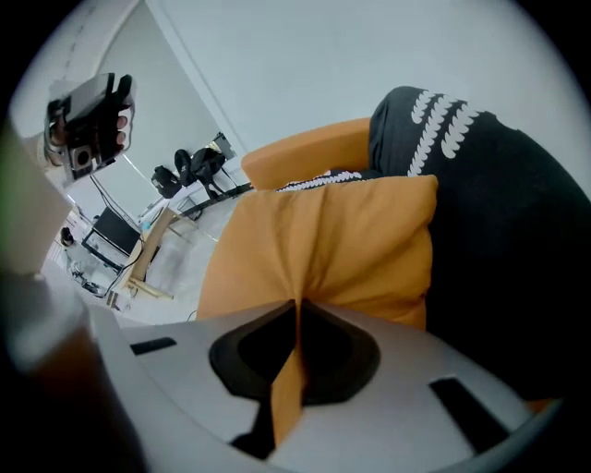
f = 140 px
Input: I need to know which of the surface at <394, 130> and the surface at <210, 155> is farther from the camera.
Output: The surface at <210, 155> lies farther out.
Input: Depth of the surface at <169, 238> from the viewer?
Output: Depth: 1646 millimetres.
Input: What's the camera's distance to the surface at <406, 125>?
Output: It's 250 millimetres away.
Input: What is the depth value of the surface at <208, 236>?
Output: Estimated at 1276 millimetres.
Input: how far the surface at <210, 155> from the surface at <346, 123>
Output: It comes to 1290 millimetres.
